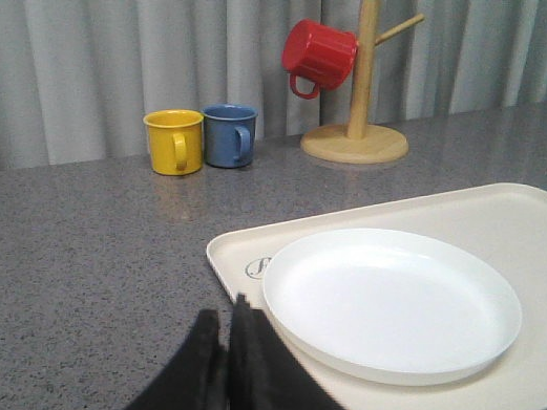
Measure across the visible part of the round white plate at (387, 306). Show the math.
Physical size ≈ 17.7 cm
Edges: (262, 284), (518, 329)
Size in the image = √((518 − 262)² + (329 − 284)²) = 260 px
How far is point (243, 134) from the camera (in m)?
0.648
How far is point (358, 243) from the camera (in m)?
0.465
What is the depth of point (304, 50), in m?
0.634
